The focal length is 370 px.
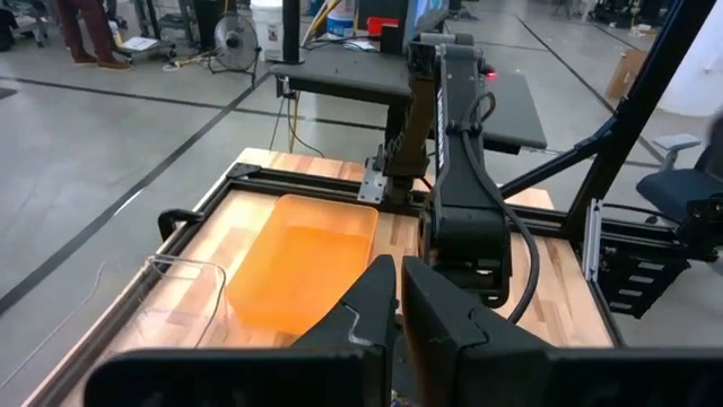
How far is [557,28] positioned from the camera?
5279 millimetres

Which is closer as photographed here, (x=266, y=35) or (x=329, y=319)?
(x=329, y=319)

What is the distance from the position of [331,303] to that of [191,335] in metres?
0.205

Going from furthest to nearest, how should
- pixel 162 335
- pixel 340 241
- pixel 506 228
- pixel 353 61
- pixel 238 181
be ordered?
pixel 353 61
pixel 238 181
pixel 340 241
pixel 162 335
pixel 506 228

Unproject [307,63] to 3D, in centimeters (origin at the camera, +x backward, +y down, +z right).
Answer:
(-107.3, -42.1, -16.7)

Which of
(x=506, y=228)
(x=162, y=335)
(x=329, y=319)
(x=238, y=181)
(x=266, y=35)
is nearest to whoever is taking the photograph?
(x=329, y=319)

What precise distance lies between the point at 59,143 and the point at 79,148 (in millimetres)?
178

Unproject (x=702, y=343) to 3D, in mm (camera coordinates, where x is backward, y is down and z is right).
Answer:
(-1535, 575, 1428)

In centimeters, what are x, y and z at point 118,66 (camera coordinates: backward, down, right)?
(-361.4, -140.8, -246.2)

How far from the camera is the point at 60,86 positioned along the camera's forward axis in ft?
10.624

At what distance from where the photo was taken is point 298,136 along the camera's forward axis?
109.32 inches

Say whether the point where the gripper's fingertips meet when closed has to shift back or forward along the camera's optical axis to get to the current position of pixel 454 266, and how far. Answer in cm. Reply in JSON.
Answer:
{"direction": "forward", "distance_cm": 21.7}

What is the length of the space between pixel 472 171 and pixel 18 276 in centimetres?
211.5

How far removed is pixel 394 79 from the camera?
102.3 cm

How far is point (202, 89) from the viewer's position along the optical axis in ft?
11.118

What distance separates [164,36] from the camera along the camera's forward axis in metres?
3.987

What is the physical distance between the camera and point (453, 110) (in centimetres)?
36.0

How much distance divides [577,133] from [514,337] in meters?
3.433

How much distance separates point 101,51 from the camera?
3.521 m

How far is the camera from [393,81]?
1.006 meters

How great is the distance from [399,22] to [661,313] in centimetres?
171.3

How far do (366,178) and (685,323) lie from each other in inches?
68.18

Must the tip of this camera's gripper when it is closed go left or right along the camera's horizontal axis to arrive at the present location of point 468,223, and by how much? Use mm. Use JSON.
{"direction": "right", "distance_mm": 78}

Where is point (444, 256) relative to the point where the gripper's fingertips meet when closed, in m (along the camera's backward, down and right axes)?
(-0.214, 0.024, 0.060)

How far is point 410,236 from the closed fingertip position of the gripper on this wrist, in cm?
61.3

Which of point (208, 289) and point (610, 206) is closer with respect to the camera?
point (208, 289)

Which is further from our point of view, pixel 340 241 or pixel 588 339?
pixel 340 241
